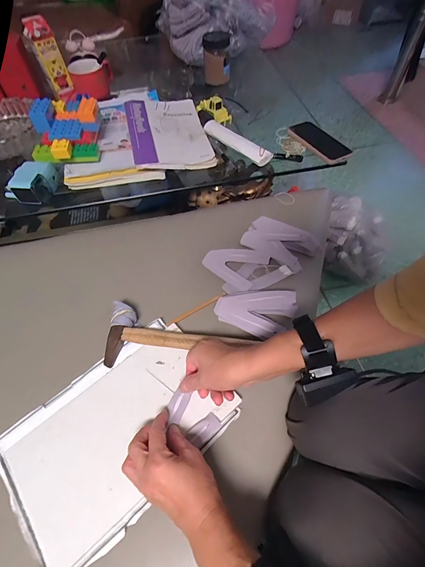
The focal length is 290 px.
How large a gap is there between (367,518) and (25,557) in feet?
1.251

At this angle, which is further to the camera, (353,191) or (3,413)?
(353,191)

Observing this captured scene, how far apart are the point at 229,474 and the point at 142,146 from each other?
2.083ft

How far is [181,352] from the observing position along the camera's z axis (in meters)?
0.458

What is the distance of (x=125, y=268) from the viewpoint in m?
0.597

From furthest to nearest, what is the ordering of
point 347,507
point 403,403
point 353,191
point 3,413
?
point 353,191, point 3,413, point 403,403, point 347,507

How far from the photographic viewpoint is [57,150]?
58.4cm

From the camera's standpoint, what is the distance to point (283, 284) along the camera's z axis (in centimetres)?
53.9

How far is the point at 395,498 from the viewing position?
12.37 inches

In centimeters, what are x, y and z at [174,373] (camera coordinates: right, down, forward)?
(-5.8, 13.6, 44.3)

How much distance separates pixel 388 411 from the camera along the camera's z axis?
355 millimetres

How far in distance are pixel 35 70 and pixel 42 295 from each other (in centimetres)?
64.0

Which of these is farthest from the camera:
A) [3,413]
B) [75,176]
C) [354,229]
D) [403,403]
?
[354,229]

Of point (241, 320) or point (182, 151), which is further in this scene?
point (182, 151)

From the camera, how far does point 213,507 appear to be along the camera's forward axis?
298 millimetres

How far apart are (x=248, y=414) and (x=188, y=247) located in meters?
0.372

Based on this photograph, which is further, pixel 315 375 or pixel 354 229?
pixel 354 229

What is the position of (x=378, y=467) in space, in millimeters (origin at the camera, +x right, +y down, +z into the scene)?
(192, 213, 341)

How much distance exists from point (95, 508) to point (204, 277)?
0.435m

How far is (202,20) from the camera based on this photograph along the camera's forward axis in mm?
940

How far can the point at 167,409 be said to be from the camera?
40.6 centimetres

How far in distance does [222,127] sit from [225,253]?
0.354m

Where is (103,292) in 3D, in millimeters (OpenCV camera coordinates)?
(-210, 17, 568)
